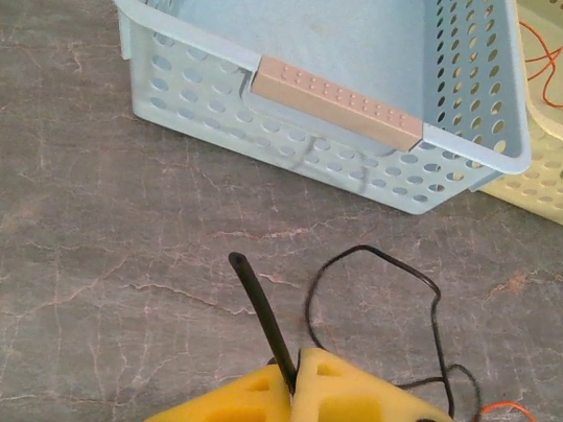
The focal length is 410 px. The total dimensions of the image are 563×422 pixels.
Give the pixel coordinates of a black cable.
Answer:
(261, 311)

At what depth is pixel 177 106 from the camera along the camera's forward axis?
8.46 inches

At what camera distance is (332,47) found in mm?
314

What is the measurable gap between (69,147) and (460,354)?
0.252 metres

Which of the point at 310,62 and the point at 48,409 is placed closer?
the point at 48,409

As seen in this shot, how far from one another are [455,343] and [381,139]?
0.139 meters

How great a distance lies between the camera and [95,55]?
0.246 m

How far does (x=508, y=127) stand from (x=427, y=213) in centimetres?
7.9

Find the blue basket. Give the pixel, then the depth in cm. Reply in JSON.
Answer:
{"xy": [324, 97], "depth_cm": 17.5}

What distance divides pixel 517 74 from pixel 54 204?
26.0 cm

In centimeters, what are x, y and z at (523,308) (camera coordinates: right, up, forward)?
(16.5, -6.7, 27.4)

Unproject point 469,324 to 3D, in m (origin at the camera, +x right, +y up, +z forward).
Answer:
(0.119, -0.072, 0.254)

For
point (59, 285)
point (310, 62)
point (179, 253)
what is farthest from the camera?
point (310, 62)

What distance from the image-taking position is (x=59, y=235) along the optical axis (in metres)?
0.198

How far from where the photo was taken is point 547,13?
442 millimetres

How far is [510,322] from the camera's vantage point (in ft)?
0.870

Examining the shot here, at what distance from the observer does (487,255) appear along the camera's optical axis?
0.929 feet

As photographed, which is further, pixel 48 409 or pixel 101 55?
pixel 101 55

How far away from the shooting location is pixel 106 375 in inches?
7.07
